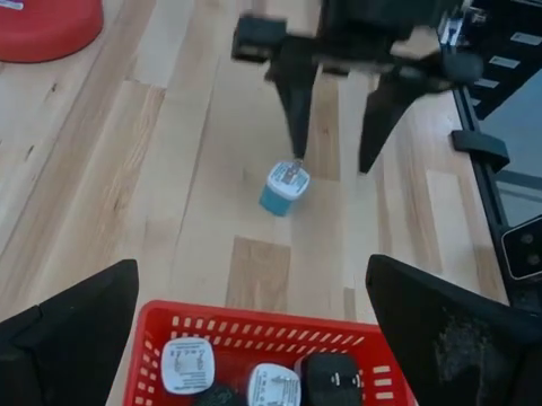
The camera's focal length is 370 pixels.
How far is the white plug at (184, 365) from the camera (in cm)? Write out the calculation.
Actual size ≈ 3.0 cm
Edge pixels: (162, 365), (215, 365)
Apparent size = 215 - 162 = 53 px
Distance = focal length · actual size / apparent size = 370 · 3.0 / 53 = 20.9 cm
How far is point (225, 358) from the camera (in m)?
0.24
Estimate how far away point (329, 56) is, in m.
0.27
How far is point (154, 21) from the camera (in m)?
0.42
